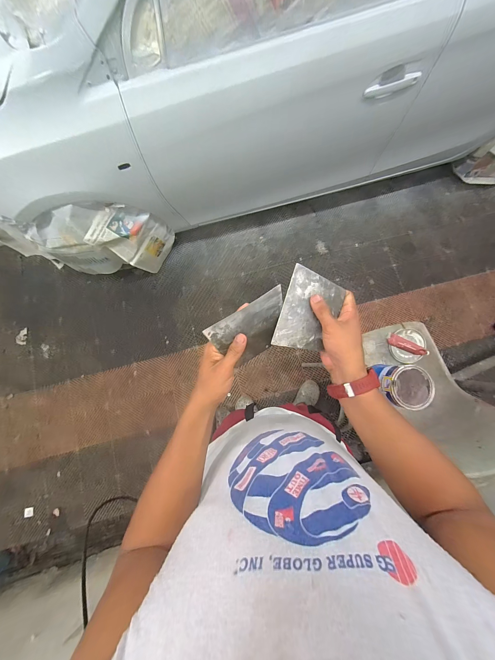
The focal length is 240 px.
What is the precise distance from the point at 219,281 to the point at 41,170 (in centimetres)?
96.2

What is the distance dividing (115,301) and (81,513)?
1217 mm

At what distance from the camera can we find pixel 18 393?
1.425 m

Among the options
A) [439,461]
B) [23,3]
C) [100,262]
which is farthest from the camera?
[100,262]

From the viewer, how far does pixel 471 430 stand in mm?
816

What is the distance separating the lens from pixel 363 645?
0.510 ft

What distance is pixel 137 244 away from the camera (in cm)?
128.4

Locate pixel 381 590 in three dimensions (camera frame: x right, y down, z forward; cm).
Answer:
(10.2, 19.8, 18.3)

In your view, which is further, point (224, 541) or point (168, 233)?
point (168, 233)

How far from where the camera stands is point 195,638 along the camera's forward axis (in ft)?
0.568

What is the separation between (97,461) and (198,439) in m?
1.373

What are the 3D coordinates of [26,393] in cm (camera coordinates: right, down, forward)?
(-130.8, 37.4, 142.9)

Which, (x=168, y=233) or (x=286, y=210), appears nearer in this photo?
(x=168, y=233)

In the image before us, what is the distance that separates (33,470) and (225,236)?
1.801 m

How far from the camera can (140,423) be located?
142.4cm

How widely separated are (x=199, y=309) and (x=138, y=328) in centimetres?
40.8

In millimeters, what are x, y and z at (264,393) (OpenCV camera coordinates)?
(100, 379, 1450)

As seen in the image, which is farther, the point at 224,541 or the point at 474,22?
the point at 474,22

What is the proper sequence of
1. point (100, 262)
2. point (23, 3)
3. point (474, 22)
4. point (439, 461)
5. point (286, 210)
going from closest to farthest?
point (439, 461), point (23, 3), point (474, 22), point (100, 262), point (286, 210)

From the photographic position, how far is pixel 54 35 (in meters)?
0.707

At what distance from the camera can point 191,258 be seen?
162.2 cm

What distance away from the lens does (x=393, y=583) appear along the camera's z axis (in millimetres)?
188

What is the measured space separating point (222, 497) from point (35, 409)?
1.677m
